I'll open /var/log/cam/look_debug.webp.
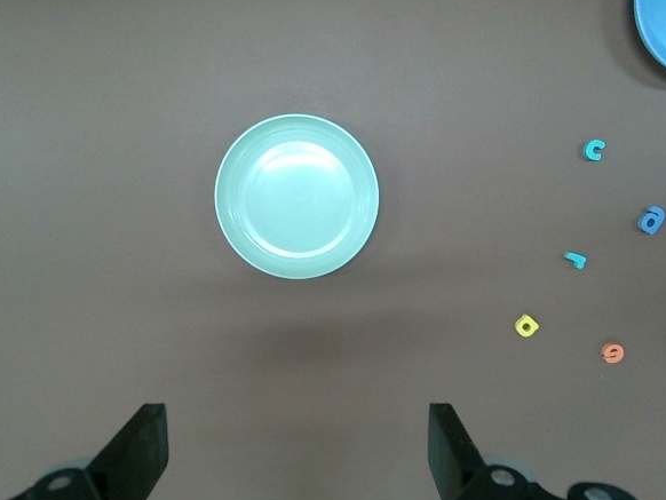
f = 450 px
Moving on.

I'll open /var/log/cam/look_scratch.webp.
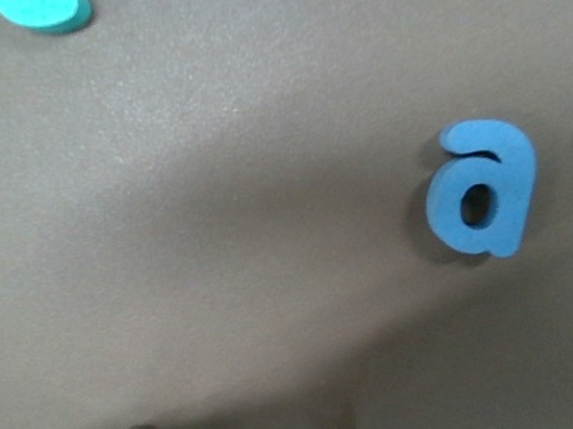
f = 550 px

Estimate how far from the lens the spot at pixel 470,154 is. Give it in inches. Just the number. 5.5
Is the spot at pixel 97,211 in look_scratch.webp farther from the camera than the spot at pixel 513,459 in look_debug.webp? No.
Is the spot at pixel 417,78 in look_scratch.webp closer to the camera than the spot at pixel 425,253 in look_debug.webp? Yes.
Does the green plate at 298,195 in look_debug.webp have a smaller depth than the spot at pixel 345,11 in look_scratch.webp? No.
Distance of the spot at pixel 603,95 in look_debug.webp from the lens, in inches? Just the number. 21.3
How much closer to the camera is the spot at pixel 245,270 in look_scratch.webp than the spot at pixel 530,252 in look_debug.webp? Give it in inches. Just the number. 16.7
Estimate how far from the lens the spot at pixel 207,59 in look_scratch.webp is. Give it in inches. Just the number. 5.5
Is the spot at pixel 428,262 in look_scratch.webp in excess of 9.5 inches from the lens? No.
